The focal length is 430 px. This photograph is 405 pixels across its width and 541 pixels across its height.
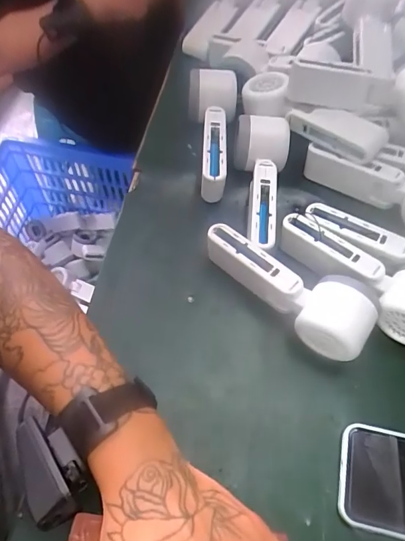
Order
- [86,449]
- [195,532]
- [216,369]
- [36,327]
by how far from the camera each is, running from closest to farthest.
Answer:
1. [195,532]
2. [86,449]
3. [36,327]
4. [216,369]

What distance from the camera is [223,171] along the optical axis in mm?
435

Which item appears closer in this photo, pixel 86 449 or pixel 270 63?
pixel 86 449

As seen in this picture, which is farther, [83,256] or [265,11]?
[83,256]

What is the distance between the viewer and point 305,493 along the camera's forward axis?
0.330 metres

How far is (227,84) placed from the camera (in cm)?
47.3

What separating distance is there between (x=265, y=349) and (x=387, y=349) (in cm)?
10.7

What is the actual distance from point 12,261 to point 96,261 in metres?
0.653

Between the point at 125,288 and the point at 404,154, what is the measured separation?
0.319 m

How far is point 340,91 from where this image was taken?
42.9 cm

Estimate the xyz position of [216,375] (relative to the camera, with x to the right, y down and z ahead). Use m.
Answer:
(0.012, 0.092, 0.378)

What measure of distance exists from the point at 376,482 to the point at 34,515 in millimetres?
247

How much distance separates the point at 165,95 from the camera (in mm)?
640

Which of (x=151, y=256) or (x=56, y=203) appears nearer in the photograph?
(x=151, y=256)

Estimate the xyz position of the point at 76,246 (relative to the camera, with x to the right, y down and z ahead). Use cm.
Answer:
(-29.0, -5.6, 98.6)

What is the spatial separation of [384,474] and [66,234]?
87.0 cm

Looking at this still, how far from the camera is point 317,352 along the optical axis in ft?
1.241

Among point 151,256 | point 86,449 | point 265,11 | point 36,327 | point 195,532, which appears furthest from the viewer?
point 265,11

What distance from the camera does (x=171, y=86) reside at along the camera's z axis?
0.637 metres

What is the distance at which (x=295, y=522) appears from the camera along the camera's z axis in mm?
326

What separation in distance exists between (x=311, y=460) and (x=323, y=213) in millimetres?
219

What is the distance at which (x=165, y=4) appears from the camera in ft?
1.602

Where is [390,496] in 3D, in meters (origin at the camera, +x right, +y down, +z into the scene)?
(0.142, 0.171, 0.324)
